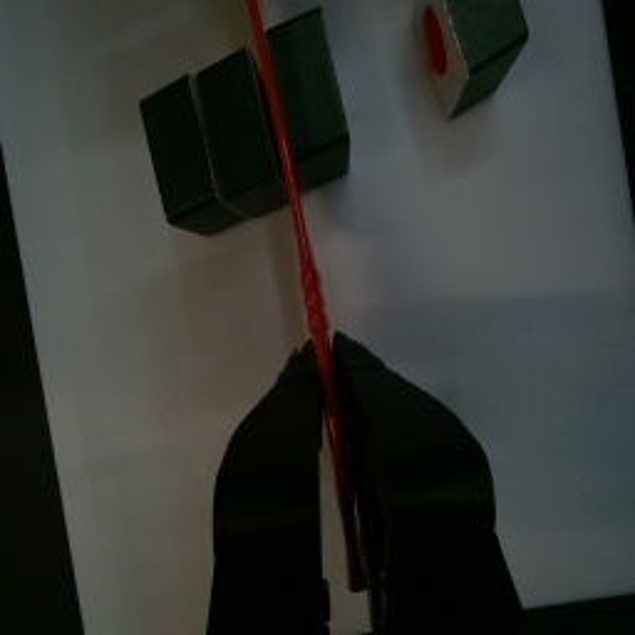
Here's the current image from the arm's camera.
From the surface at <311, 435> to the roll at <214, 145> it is 0.089m.
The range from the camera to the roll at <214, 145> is 0.135m.
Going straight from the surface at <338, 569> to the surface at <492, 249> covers 0.129m.
